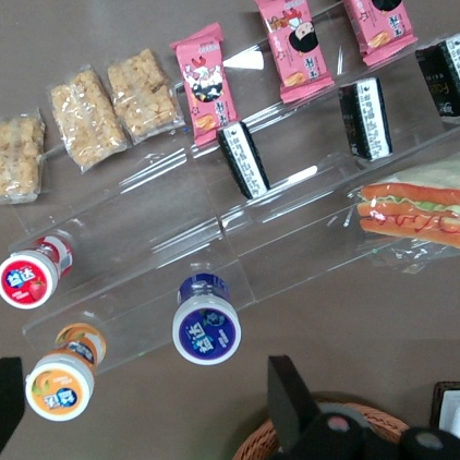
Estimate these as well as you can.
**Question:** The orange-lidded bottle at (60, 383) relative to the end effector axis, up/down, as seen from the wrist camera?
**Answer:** 10.9 cm down.

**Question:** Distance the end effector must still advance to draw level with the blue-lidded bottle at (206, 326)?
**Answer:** 17.3 cm.

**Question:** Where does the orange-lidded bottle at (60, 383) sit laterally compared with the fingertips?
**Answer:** 8.7 cm left.

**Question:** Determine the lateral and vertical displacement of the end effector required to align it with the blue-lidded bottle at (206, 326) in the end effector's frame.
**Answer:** 3.3 cm right / 5.7 cm down.

